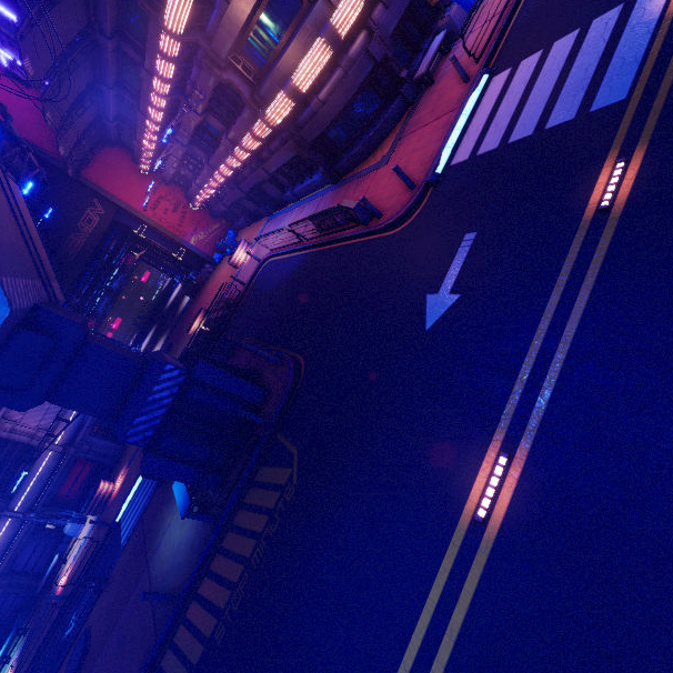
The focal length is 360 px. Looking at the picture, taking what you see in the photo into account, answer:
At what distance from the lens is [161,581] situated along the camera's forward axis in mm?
12790

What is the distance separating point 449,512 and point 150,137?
92.9 ft

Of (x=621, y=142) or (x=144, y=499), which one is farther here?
(x=144, y=499)

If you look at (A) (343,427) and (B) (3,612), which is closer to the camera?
(A) (343,427)

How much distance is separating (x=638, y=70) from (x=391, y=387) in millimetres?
8906

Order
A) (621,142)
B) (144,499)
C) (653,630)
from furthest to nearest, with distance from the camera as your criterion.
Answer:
(144,499) → (621,142) → (653,630)

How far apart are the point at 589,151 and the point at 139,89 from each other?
81.7 ft

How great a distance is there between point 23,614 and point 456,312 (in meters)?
36.7

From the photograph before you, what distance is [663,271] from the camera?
5502mm

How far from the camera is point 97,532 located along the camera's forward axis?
2233 centimetres

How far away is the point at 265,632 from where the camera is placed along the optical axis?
26.7 ft

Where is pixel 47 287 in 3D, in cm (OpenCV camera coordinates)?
(-1050, -179, 1319)

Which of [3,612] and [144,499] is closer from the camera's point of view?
[144,499]

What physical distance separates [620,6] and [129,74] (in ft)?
77.2

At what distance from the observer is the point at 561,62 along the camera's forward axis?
9953 millimetres

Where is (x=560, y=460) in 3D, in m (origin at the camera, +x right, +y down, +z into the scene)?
(3.43, 1.90, 5.33)

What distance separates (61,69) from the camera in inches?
693

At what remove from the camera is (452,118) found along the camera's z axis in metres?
12.9

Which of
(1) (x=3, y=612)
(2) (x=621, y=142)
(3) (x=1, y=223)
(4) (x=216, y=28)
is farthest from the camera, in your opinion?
(1) (x=3, y=612)

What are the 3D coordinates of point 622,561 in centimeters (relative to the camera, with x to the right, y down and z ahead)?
(356, 280, 429)

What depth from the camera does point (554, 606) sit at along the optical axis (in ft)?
15.0

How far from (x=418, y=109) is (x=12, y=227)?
15.7m

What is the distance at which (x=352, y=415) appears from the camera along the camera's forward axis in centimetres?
949
